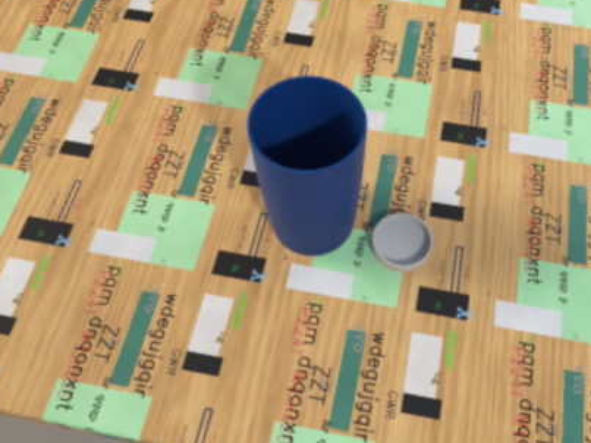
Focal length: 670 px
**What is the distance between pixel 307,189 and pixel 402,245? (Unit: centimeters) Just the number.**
15.8

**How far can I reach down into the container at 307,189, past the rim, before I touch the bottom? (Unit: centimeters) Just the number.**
15.6

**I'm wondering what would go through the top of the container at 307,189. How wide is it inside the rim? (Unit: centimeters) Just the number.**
8.9

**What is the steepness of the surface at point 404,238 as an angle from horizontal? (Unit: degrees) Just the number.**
0

